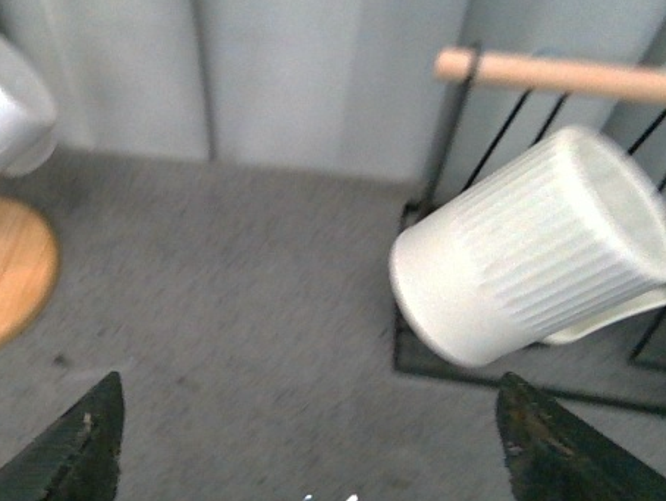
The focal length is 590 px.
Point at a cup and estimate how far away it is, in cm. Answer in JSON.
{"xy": [562, 246], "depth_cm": 22.7}
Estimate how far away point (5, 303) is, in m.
0.382
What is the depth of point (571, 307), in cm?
24.2
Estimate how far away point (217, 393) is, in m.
0.350
